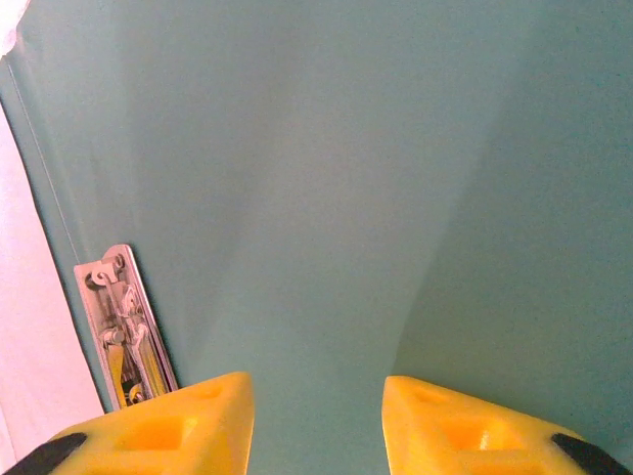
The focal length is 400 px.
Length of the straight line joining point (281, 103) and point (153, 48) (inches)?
2.1
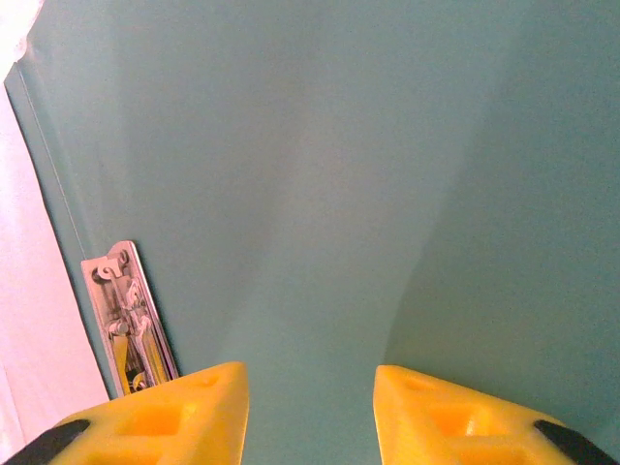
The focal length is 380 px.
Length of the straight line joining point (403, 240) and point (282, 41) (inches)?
2.2
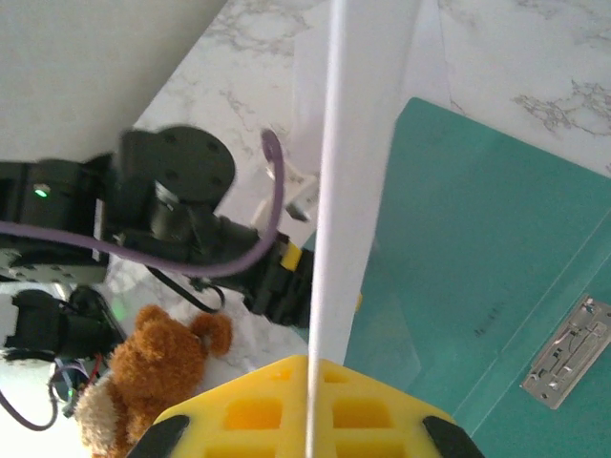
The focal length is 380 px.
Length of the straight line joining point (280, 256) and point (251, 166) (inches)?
10.8
